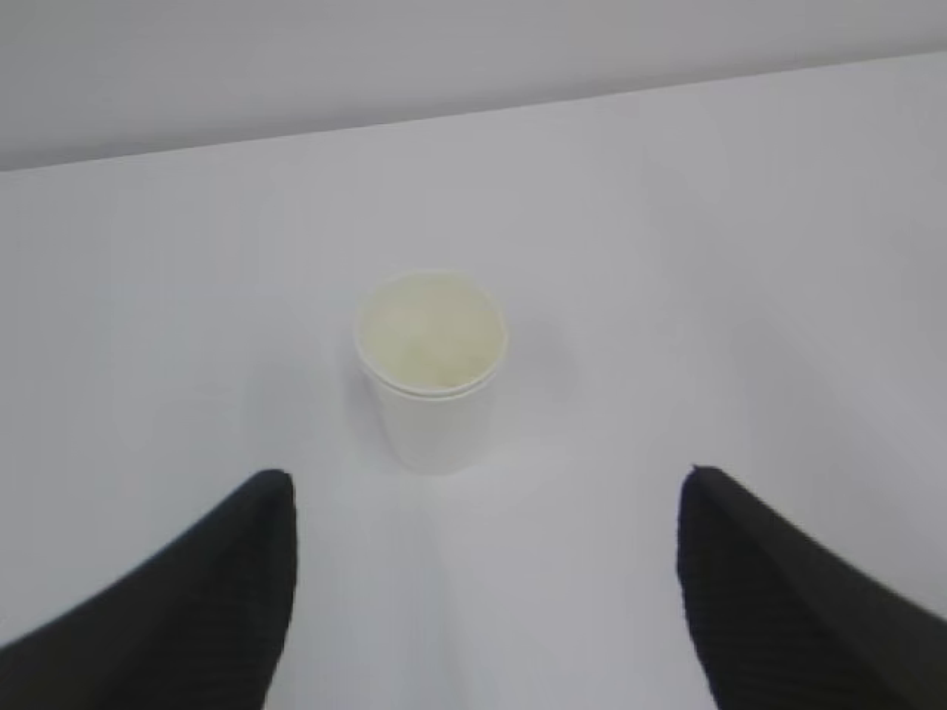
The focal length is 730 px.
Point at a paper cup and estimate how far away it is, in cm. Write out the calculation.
Position in the image: (429, 332)
Edge pixels: (409, 273), (472, 461)
Size in pixels = √((472 − 409)² + (461 − 273)²) = 198 px
True size ≈ 10.0 cm
Depth = focal length × true size ÷ size in pixels = 730 × 10.0 ÷ 198 = 36.9 cm
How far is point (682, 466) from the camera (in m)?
0.377
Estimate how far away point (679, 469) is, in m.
0.376
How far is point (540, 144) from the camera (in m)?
0.562
